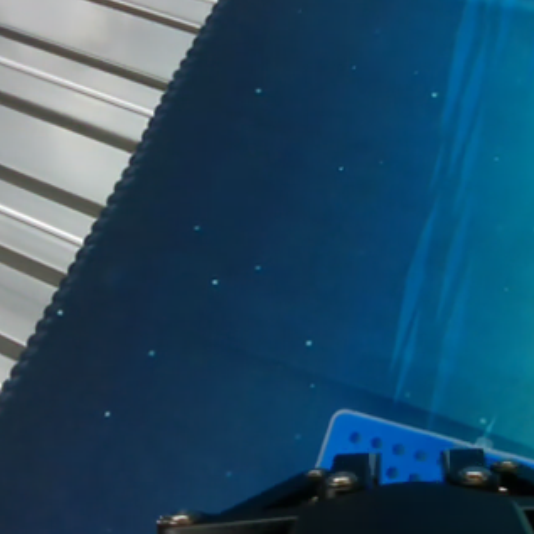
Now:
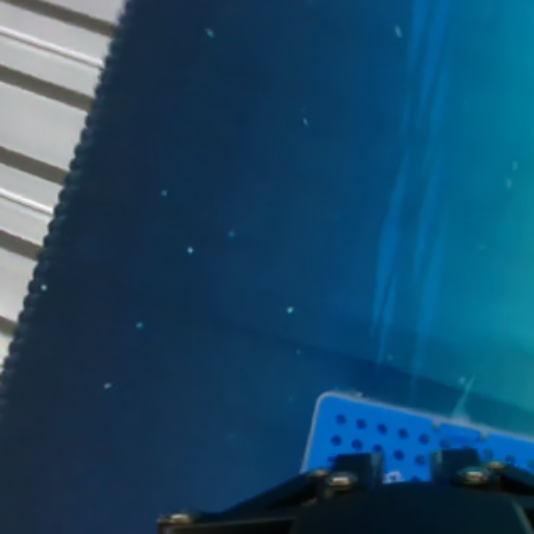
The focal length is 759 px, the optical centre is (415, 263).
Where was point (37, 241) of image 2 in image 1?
[62, 269]
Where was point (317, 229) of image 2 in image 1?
[342, 267]
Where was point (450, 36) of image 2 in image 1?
[483, 101]
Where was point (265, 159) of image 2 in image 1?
[297, 200]
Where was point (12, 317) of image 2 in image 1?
[22, 341]
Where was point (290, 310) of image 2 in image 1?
[308, 343]
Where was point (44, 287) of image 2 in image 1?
[61, 312]
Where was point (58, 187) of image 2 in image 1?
[91, 220]
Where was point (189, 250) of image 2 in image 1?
[213, 282]
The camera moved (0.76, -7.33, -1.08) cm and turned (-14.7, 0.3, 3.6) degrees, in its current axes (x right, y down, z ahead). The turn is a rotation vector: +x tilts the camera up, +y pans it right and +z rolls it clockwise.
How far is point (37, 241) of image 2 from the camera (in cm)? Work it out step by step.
Same point in image 1: (62, 269)
Lens distortion: small
Without the rotation = (62, 269) rotated by (14.7, -0.3, -3.6) degrees = (42, 94)
Shift in y = 94 - 241 = -147 px
Pixels from centre = 94 - 263 = -169 px
Depth = (focal length * move down - pixels from centre * move ahead) / shift = (759 * (-7.33) - (-169) * (-1.08)) / (-147) = (-5563.47 - 182.52) / (-147) = -5745.99 / (-147) = 39.1 cm
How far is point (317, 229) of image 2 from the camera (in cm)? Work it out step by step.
Same point in image 1: (342, 267)
Lens distortion: small
Without the rotation = (342, 267) rotated by (14.7, -0.3, -3.6) degrees = (330, 73)
Shift in y = 73 - 229 = -156 px
Pixels from centre = 73 - 263 = -190 px
Depth = (focal length * move down - pixels from centre * move ahead) / shift = (759 * (-7.33) - (-190) * (-1.08)) / (-156) = (-5563.47 - 205.2) / (-156) = -5768.67 / (-156) = 37.0 cm
